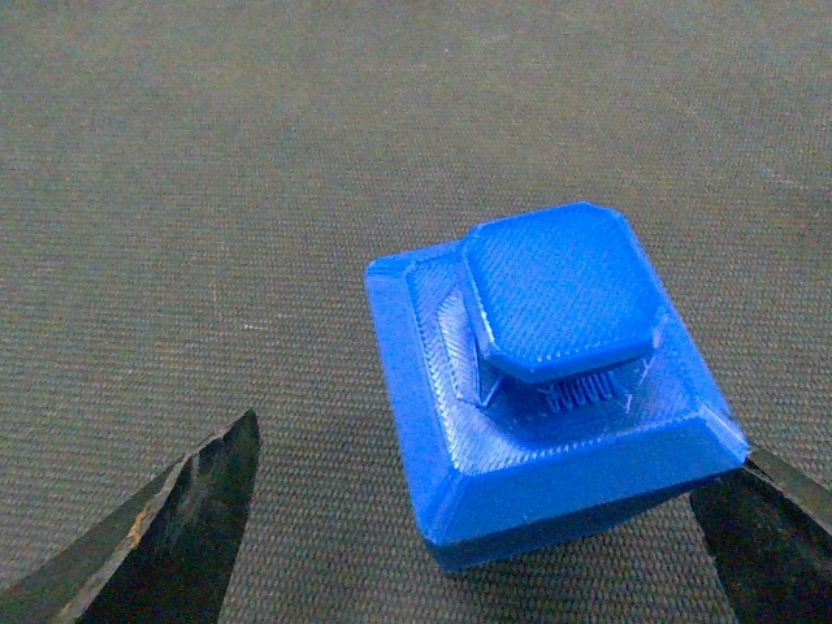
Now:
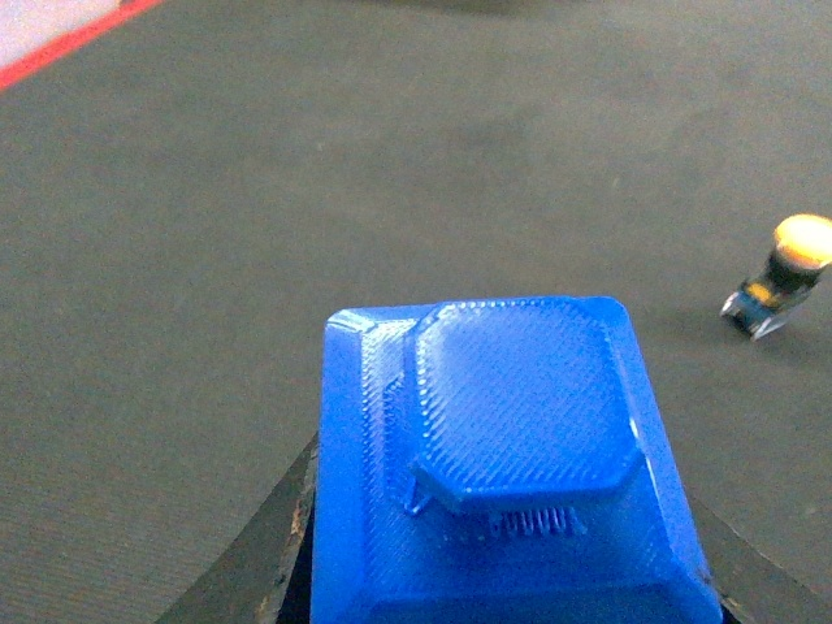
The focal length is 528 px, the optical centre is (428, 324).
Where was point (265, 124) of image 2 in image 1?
out of view
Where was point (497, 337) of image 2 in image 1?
moved
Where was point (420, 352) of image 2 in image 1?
moved
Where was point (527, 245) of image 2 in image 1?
[514, 95]
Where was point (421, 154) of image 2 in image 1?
out of view
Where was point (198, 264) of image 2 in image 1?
out of view
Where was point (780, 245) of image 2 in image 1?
out of view
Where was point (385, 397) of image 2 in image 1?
moved
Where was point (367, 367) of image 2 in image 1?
moved
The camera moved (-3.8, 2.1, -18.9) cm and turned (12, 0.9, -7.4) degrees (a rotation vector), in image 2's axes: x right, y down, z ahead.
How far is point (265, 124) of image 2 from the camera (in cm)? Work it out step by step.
In image 1: out of view, so can't triangulate
Depth ≈ 55.9 cm
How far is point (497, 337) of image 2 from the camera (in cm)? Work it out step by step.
In image 1: it moved, so can't triangulate
Depth ≈ 6.7 cm
